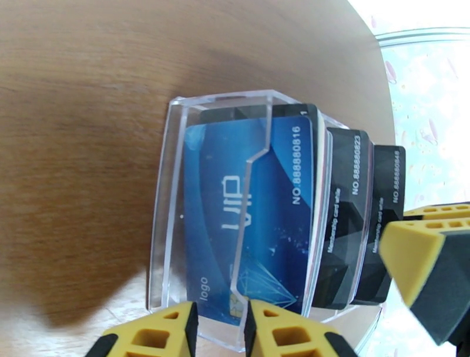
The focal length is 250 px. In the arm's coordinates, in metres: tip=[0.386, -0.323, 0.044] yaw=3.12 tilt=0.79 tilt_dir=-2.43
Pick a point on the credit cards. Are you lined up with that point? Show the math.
Credit cards: pixel (247, 211)
Spot straight below the gripper: (230, 307)
Offset right in the image ≈ 0.000 m
Offset up in the image ≈ 0.039 m
Image right, in the arm's axes = (cos(yaw), sin(yaw)) = (cos(3.12), sin(3.12)) = (-1.000, 0.022)
Image up, in the arm's axes = (-sin(yaw), cos(yaw)) = (-0.022, -1.000)
Move = offset right * image right + offset up * image up = 0.000 * (-1.000, 0.022) + 0.039 * (-0.022, -1.000) = (-0.001, -0.039) m
Goal = tip + move = (0.386, -0.323) + (-0.001, -0.039) = (0.385, -0.362) m
Distance to move = sqrt((-0.001)^2 + (-0.039)^2) = 0.039 m
Lined up (within 0.02 m)? 0.039 >= 0.02, so no
